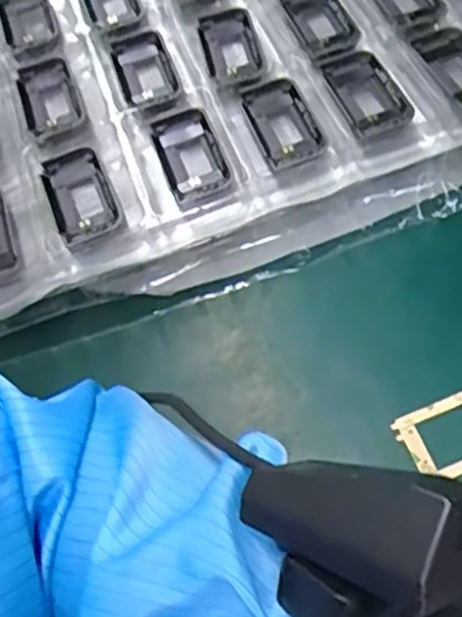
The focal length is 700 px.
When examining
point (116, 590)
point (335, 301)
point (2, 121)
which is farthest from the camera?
point (2, 121)

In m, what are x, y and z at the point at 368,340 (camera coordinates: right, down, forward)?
(0.078, 0.019, 0.394)

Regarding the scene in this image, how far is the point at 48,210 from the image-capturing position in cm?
43.9

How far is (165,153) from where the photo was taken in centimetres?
43.7

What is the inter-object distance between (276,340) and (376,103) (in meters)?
0.157

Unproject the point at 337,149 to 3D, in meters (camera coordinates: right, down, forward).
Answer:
(0.063, -0.093, 0.411)

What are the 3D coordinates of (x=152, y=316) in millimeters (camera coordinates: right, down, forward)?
(-45, 5, 427)

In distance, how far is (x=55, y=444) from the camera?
0.261 metres

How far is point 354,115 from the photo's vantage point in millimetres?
422

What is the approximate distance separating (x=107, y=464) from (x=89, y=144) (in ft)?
0.838

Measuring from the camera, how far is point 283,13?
1.603 ft

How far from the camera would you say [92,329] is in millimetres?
426

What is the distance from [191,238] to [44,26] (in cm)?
21.4

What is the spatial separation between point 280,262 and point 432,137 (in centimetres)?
11.7

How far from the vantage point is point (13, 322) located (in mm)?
419

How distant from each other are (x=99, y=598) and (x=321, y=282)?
24.5 cm

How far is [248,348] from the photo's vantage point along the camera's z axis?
40.3 cm

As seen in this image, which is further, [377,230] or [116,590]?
[377,230]

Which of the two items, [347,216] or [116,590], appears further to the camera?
[347,216]

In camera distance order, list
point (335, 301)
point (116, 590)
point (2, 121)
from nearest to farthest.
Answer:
1. point (116, 590)
2. point (335, 301)
3. point (2, 121)

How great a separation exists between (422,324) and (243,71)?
202 millimetres

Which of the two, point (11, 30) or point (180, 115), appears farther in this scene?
point (11, 30)

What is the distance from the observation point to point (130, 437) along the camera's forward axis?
26.1 cm
